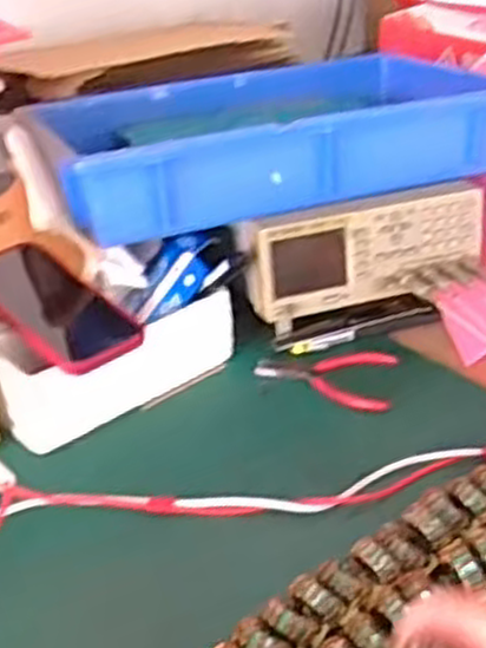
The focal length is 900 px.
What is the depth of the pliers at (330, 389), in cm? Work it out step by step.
Edges: (253, 373), (398, 359)
Actual span across the line of sight ≈ 13.0 cm
Span in pixels = √((398 - 253)² + (373 - 359)²) = 146 px
Distance from the camera = focal length · actual span / span in pixels = 900 · 13.0 / 146 = 80.1 cm
